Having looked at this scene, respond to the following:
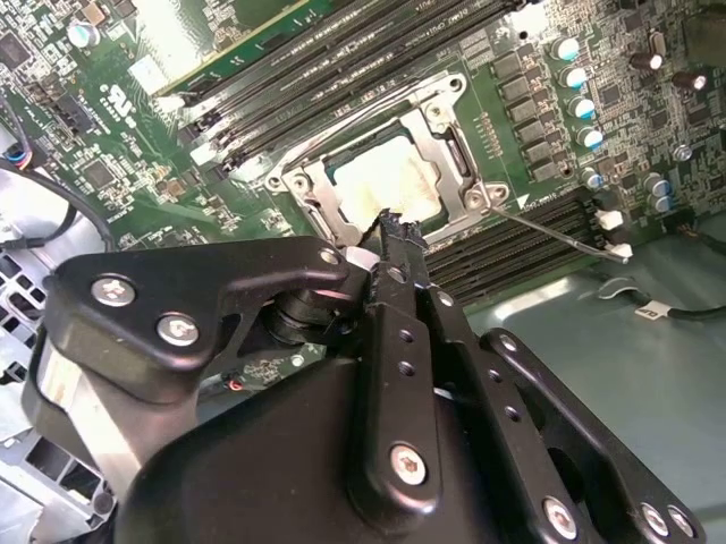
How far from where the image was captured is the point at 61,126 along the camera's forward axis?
0.21 meters

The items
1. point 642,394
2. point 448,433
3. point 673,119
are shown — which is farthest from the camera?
point 673,119

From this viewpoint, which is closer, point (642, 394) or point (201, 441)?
point (201, 441)

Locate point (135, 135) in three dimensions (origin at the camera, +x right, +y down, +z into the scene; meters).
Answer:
(-0.105, -0.063, 0.208)

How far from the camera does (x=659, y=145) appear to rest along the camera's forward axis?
205 mm

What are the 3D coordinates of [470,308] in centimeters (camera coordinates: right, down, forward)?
(6.1, 2.2, 25.3)

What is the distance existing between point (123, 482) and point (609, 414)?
0.581 feet

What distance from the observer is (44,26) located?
0.605ft

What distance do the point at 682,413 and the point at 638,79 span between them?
0.14 metres

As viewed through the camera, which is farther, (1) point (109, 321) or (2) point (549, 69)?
(2) point (549, 69)

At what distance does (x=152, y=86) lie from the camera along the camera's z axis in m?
0.20

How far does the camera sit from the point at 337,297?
0.361 feet

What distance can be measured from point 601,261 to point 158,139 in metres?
0.23

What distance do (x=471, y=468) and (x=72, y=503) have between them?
240mm

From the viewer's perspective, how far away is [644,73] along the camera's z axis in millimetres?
189

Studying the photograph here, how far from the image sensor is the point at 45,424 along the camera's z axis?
76 millimetres

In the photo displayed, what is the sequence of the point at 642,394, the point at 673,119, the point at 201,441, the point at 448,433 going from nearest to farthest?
the point at 201,441, the point at 448,433, the point at 642,394, the point at 673,119

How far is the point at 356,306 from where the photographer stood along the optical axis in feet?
0.37

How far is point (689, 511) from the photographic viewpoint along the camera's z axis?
83 mm

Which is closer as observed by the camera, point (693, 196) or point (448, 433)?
point (448, 433)

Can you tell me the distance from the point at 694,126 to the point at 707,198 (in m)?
0.04

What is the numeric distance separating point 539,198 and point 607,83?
0.06 meters

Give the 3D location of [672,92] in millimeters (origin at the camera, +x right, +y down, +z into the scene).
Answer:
(135, -77, 193)
